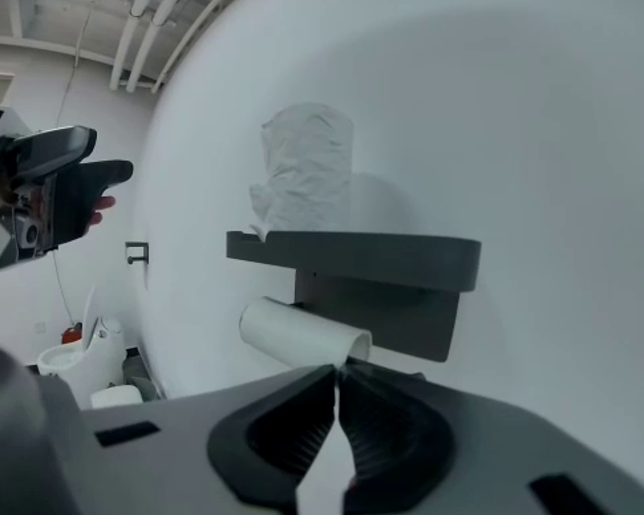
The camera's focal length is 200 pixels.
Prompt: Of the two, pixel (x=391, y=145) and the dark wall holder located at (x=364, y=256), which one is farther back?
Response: Looks like pixel (x=391, y=145).

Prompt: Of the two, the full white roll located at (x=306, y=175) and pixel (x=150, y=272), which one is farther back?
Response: Looks like pixel (x=150, y=272).

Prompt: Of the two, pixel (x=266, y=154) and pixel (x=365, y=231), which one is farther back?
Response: Looks like pixel (x=365, y=231).

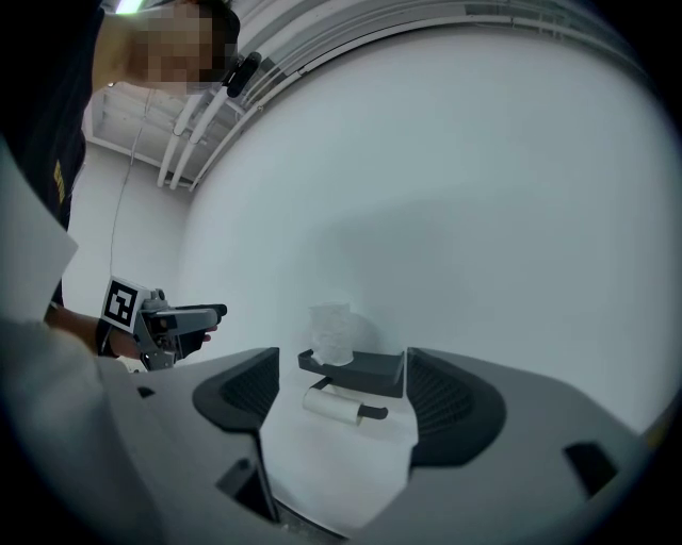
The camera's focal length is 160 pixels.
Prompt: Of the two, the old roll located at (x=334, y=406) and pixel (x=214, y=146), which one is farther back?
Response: Looks like pixel (x=214, y=146).

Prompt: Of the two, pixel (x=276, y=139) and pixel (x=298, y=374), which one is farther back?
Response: Looks like pixel (x=276, y=139).

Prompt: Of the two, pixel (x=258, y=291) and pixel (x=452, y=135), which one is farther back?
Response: Looks like pixel (x=258, y=291).

